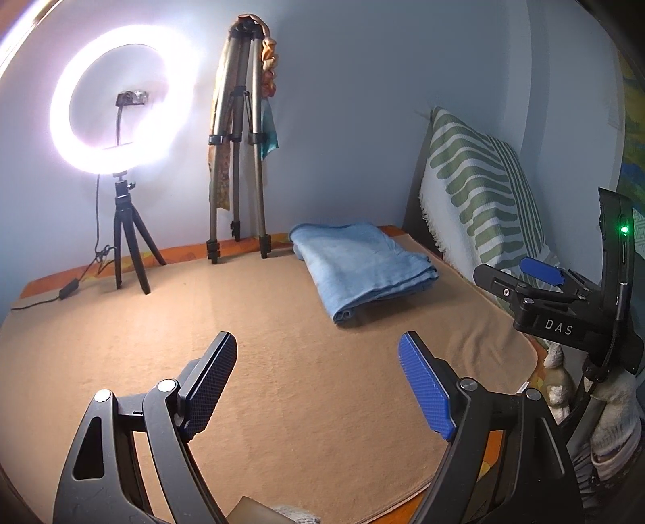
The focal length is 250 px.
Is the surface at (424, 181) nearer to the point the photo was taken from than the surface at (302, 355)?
Nope.
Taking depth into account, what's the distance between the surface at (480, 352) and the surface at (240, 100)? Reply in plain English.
The distance of the surface at (480, 352) from the surface at (240, 100) is about 23.0 inches.
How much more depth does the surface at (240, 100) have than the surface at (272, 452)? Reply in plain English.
The range offset of the surface at (240, 100) beyond the surface at (272, 452) is 5.7 inches.
